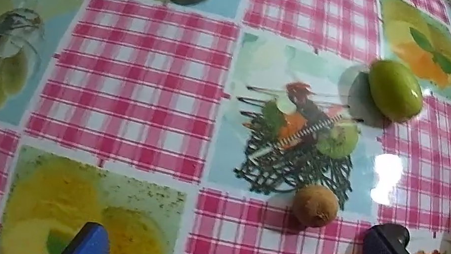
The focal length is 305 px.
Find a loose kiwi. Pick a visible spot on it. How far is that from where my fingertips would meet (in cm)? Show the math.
Where the fingertips would meet: at (232, 214), depth ≈ 13.1 cm
Loose kiwi: at (315, 206), depth ≈ 16.4 cm
Ahead = object depth - fingertip depth = 16.4 - 13.1 = 3.3 cm
Right of the fingertips ≈ 4.7 cm
Down from the fingertips ≈ 0.5 cm
Straight-line distance = √(ahead² + right² + down²) = √(3.3² + 4.7² + 0.5²) = 5.8 cm
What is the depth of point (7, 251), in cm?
14.1
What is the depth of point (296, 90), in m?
0.213
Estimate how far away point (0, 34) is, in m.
0.186
